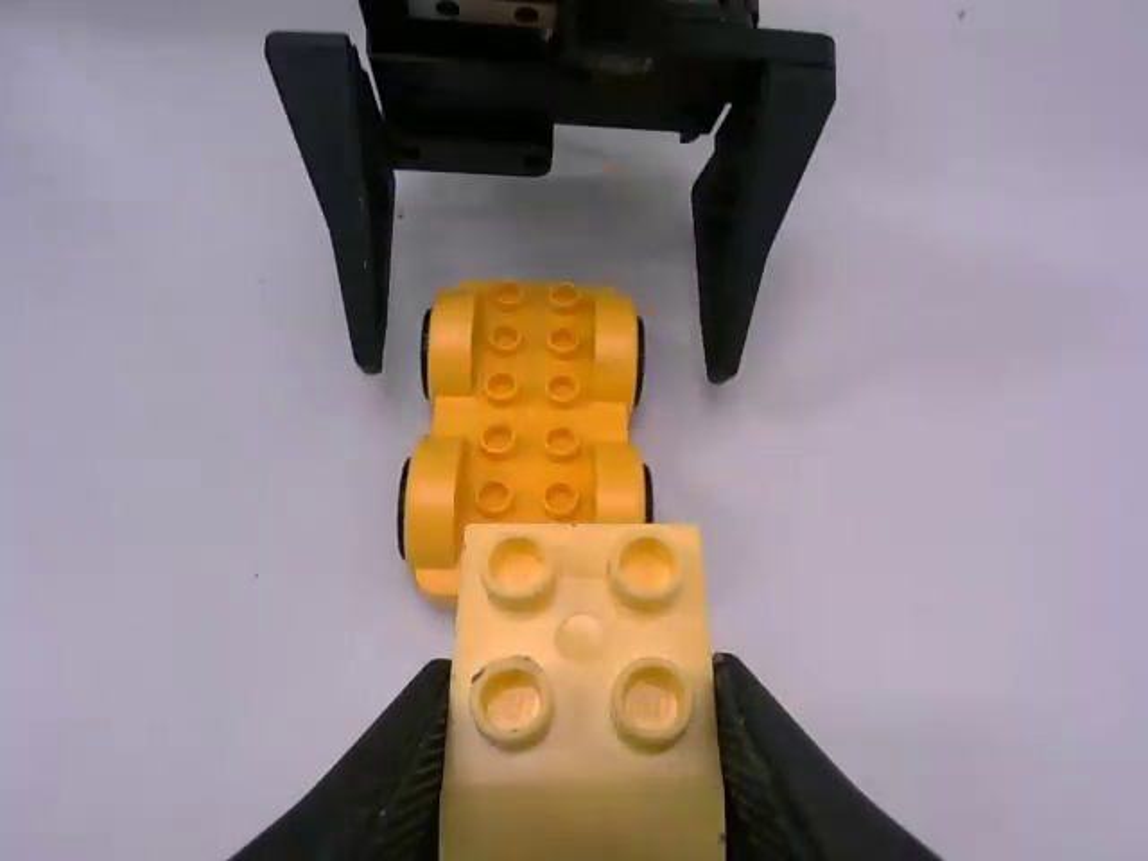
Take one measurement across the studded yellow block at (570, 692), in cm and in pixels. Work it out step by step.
Real size: about 3.2 cm
Opposite edges: (451, 692), (711, 692)
Apparent size = 711 - 451 = 260 px
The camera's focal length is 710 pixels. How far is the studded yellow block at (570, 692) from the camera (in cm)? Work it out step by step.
Depth = focal length * real size / apparent size = 710 * 3.2 / 260 = 8.7 cm
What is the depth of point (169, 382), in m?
0.21
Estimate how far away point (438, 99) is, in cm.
19.7
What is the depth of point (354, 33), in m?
0.30
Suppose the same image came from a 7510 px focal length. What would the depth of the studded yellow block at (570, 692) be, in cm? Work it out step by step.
Depth = focal length * real size / apparent size = 7510 * 3.2 / 260 = 92.4 cm
